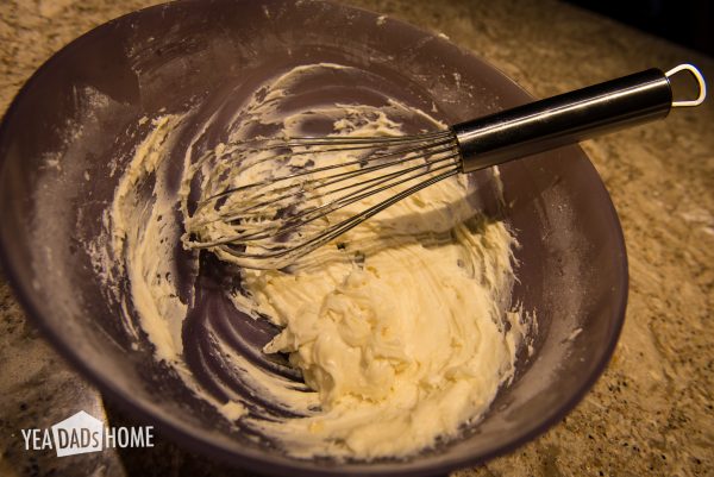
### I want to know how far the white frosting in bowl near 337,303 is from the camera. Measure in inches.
13.5 inches.

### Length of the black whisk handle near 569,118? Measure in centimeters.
11.5 centimeters.

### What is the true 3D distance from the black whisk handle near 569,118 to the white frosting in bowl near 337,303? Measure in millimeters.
138 millimeters.

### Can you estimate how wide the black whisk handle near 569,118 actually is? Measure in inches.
0.9 inches.

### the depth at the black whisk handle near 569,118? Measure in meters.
0.324 meters.

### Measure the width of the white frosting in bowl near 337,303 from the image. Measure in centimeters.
20.8 centimeters.

